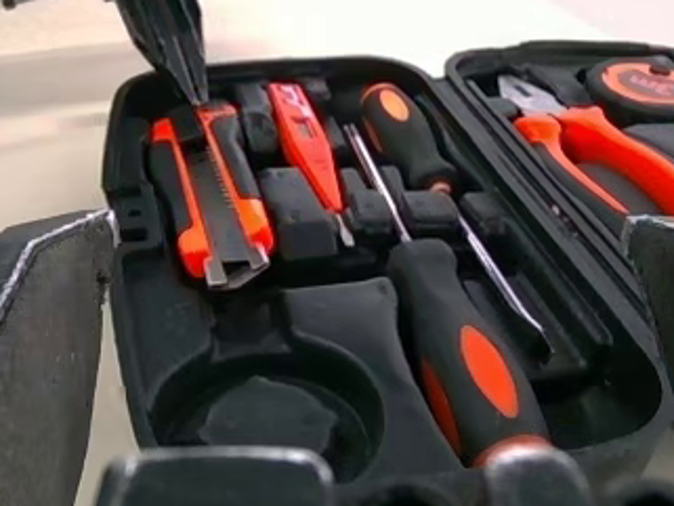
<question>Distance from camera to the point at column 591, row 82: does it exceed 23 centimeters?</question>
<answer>Yes</answer>
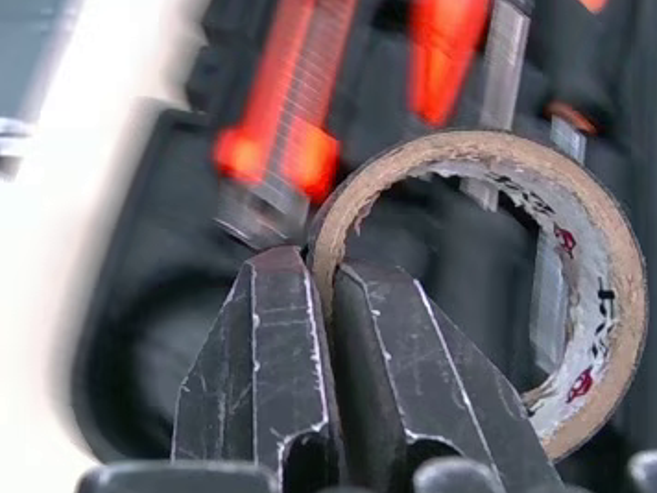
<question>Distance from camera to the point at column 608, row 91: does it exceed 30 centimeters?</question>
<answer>No</answer>
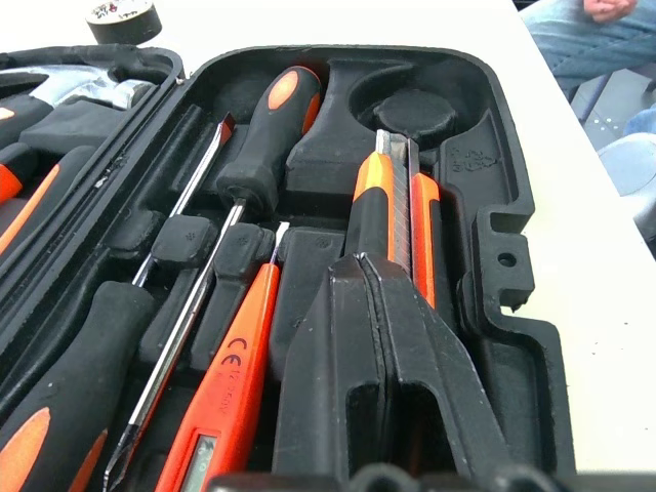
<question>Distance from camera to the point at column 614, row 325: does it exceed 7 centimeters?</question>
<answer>Yes</answer>
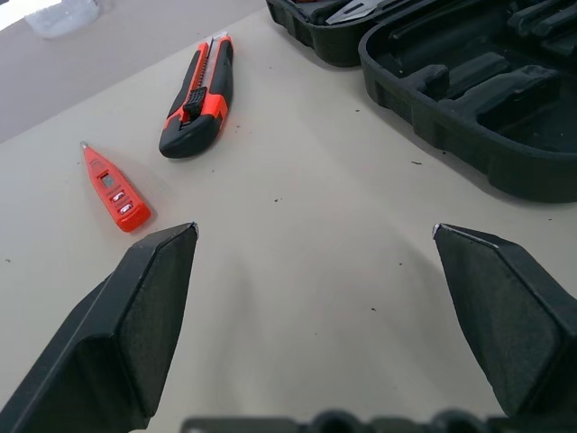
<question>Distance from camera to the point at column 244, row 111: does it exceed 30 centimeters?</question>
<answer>No</answer>
